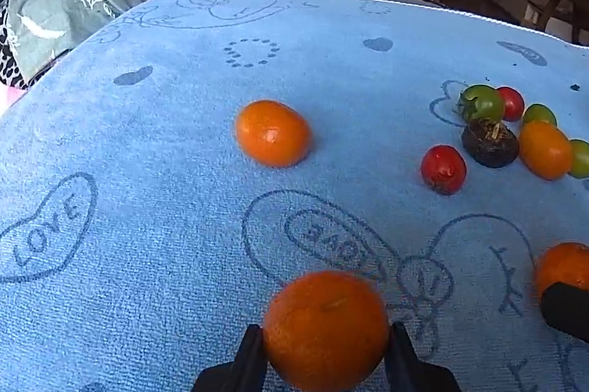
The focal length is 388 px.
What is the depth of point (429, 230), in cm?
19.3
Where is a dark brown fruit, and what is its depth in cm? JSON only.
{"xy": [490, 143], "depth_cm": 22.2}
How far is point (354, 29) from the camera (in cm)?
37.9
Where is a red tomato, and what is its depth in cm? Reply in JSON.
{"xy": [443, 168], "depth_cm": 20.0}
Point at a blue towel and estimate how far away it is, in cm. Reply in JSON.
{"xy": [91, 324], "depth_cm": 13.5}
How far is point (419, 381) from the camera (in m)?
0.085
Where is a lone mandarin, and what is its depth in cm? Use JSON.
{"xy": [273, 133], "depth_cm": 19.3}
